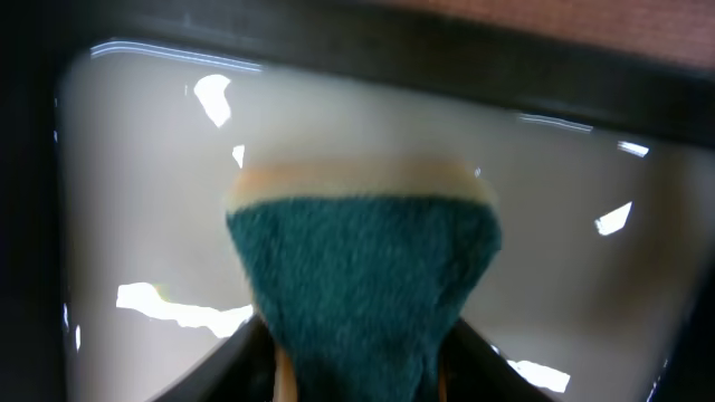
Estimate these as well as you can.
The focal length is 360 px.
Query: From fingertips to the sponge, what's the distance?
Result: I estimate 1.3 inches.
